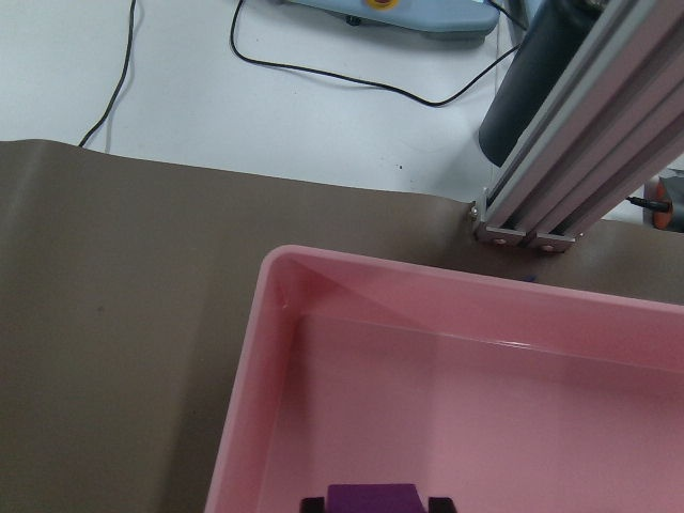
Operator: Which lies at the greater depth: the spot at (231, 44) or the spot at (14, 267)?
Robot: The spot at (231, 44)
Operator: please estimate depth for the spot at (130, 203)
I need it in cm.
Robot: 34.2 centimeters
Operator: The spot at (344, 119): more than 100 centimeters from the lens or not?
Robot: No
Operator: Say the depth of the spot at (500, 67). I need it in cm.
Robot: 53.9 centimeters
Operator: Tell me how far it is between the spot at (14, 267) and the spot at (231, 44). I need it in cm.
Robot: 33.5 centimeters
